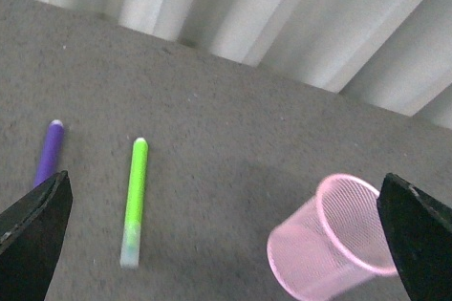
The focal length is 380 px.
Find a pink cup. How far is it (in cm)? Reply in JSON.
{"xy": [330, 247], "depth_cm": 30.2}
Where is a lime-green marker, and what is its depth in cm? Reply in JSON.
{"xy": [130, 251], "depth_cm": 32.7}
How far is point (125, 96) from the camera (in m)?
0.458
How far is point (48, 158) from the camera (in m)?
0.356
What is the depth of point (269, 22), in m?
0.535
